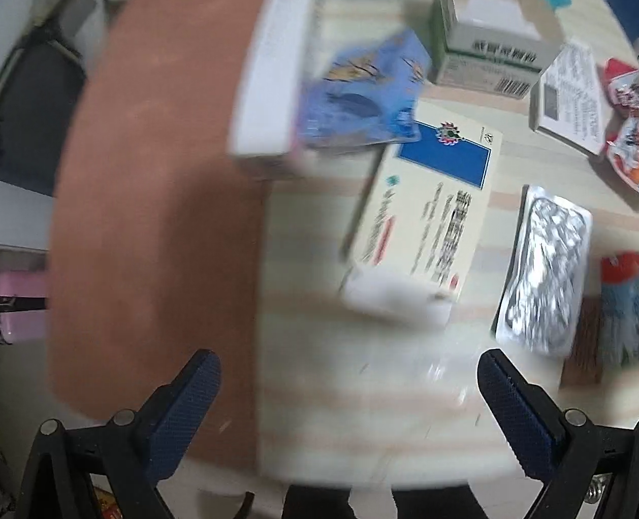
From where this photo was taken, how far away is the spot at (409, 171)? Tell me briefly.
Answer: Maybe 185 mm.
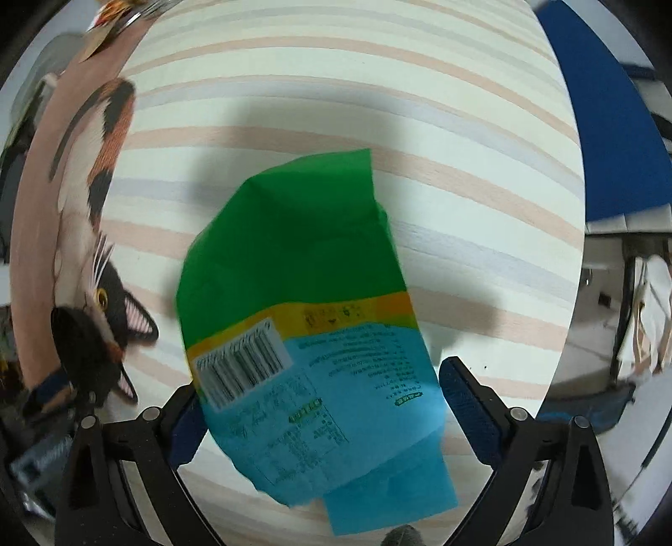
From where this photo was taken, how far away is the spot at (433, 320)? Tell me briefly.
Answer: Maybe 113 mm.
